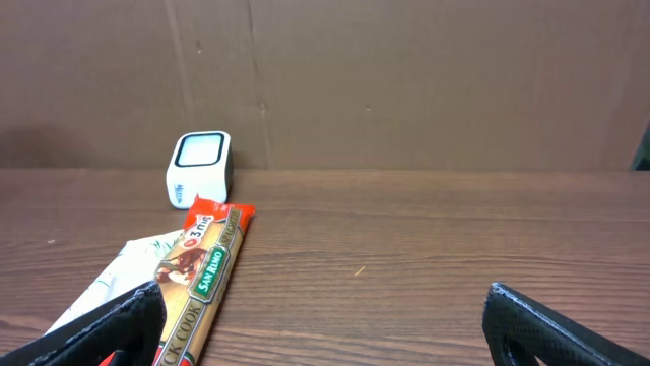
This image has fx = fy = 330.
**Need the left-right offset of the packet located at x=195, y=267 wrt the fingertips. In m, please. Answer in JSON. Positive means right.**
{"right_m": -0.130}

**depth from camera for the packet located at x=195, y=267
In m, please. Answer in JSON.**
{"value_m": 0.334}

